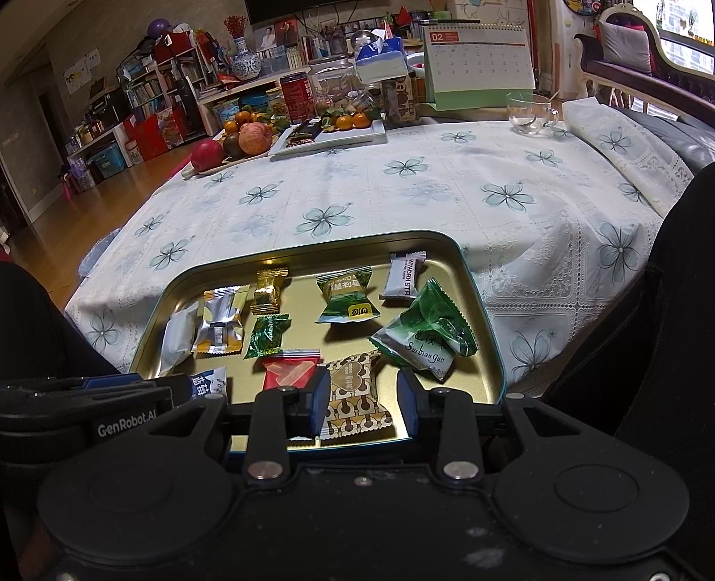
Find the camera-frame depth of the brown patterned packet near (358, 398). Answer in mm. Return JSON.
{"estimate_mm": 209}
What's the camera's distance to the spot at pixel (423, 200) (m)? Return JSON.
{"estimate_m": 0.43}
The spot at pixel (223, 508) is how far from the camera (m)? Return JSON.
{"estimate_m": 0.04}
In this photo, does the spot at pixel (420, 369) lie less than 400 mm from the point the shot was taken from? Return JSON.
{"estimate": true}
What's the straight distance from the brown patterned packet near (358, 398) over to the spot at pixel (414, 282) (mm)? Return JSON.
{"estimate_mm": 123}
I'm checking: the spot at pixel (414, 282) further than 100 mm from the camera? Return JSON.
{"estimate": true}
